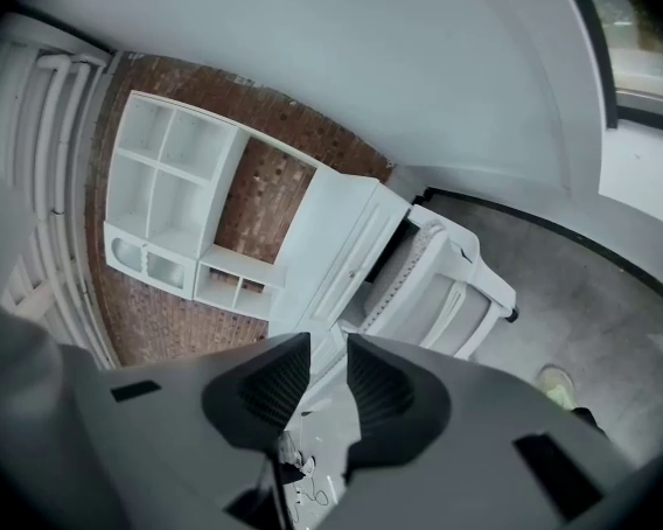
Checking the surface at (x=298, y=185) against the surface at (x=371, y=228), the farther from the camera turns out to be the surface at (x=298, y=185).
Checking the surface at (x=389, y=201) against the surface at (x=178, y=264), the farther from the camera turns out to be the surface at (x=178, y=264).
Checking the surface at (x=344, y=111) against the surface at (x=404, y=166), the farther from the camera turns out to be the surface at (x=404, y=166).
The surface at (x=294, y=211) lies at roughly 109.3 cm from the camera.
